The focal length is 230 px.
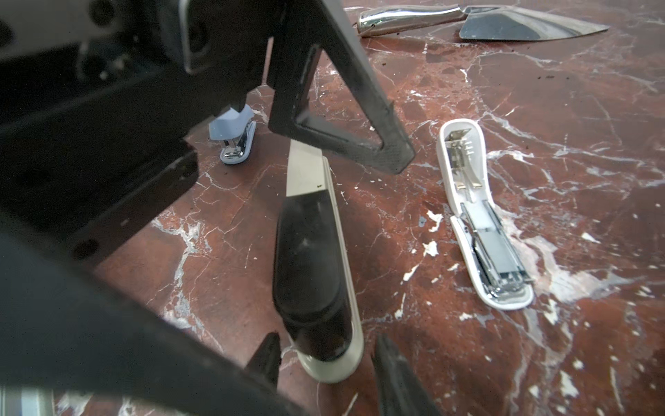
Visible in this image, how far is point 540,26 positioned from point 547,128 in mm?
176

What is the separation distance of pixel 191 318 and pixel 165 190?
0.099m

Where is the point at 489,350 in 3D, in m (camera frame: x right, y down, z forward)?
(0.086, 0.068, 0.121)

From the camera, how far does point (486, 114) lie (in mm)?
222

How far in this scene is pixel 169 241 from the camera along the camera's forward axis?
7.36 inches

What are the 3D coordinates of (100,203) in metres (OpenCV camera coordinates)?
(-0.065, -0.002, 0.069)

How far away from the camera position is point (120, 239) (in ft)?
0.259

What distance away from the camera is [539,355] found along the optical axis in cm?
11.7

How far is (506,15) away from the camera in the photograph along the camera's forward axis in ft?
0.939

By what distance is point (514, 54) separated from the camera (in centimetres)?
27.3

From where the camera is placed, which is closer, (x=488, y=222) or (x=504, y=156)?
(x=488, y=222)

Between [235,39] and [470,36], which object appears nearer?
[235,39]

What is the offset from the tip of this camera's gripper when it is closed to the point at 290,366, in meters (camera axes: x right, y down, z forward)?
(-0.017, 0.030, 0.034)

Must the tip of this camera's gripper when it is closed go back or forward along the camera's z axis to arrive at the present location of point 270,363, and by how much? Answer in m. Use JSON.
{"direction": "back", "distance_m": 0.017}

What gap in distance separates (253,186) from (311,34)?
0.449 feet

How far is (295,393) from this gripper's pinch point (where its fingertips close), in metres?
0.049

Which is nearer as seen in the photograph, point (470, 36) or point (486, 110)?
point (486, 110)

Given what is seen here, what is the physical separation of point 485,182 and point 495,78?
17.3cm

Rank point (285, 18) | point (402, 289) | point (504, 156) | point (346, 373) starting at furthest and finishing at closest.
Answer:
point (504, 156), point (402, 289), point (346, 373), point (285, 18)

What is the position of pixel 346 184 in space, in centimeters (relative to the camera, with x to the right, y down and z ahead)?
(1.9, -2.0, 19.5)

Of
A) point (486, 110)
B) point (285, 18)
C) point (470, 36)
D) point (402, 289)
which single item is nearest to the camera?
point (285, 18)

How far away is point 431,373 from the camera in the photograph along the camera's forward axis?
118mm

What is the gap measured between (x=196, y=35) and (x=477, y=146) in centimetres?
16.4

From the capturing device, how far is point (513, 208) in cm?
16.4

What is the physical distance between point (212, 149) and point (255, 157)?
2.12 inches

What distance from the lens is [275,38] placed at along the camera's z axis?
0.100 meters

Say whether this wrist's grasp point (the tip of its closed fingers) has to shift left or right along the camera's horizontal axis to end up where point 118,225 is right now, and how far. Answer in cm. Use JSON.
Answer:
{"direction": "left", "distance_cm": 6.5}
